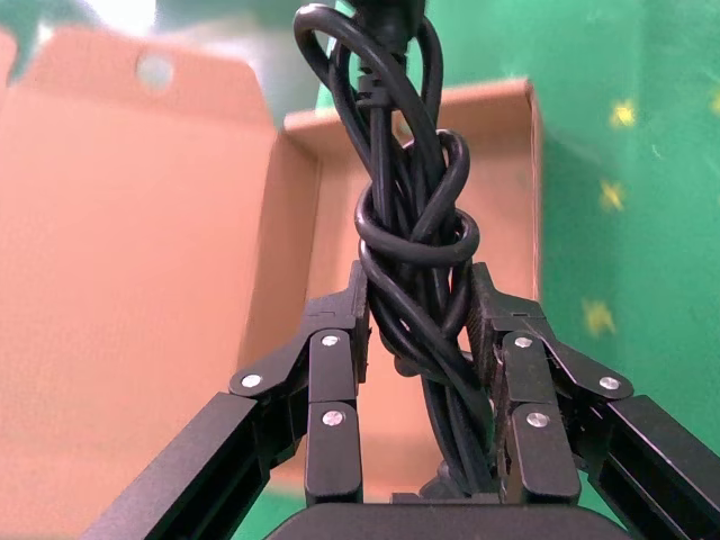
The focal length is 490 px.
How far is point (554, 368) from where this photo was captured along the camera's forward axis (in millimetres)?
112

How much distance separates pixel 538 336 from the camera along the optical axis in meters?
0.12

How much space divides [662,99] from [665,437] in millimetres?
259

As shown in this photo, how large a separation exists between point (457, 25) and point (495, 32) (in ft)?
0.11

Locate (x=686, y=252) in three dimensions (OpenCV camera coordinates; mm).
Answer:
(176, -9, 251)

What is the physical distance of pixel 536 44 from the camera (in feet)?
1.08

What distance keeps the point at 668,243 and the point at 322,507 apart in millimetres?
260

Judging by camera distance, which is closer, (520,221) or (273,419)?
(273,419)

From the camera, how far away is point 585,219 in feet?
0.93

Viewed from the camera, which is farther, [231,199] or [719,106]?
[231,199]

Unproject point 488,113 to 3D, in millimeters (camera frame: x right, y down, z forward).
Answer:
(82, -100, 306)

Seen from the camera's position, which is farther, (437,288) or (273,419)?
(437,288)

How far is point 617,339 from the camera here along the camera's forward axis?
261mm

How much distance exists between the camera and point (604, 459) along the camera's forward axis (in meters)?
0.10

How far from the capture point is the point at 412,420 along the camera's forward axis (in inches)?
12.30

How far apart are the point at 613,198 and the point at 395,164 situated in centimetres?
19.1

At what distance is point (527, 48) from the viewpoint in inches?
13.06

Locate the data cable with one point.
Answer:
(408, 225)
